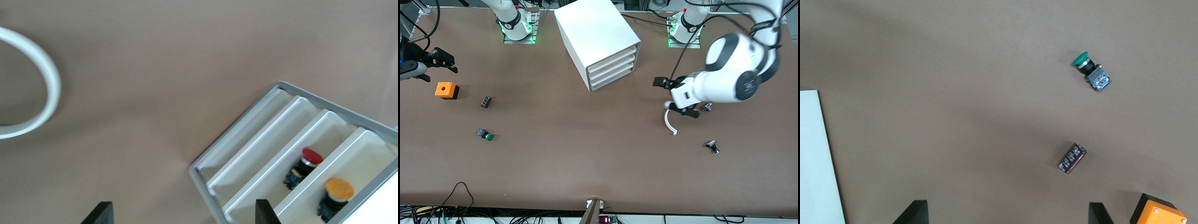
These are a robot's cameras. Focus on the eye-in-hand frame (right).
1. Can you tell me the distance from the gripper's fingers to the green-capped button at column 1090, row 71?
The gap is 437 millimeters.
